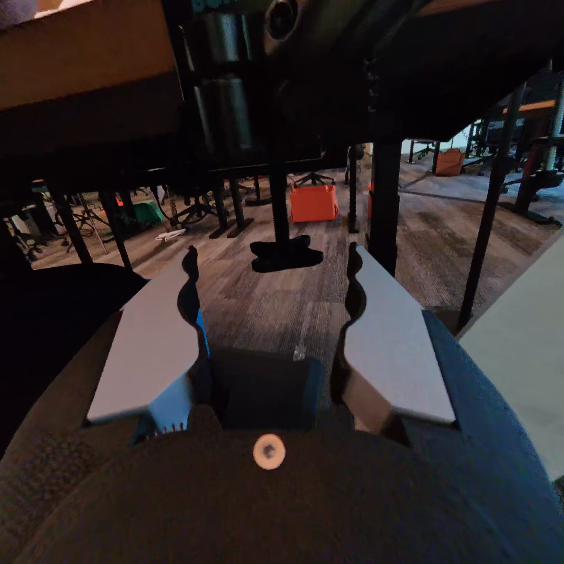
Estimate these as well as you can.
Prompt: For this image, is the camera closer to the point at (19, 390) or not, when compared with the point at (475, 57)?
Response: no

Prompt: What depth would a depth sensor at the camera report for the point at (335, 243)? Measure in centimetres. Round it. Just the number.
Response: 192

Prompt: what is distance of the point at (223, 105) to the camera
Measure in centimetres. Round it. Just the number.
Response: 8

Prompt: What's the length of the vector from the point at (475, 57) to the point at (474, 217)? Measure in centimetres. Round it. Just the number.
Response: 245

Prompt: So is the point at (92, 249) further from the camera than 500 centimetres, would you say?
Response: no

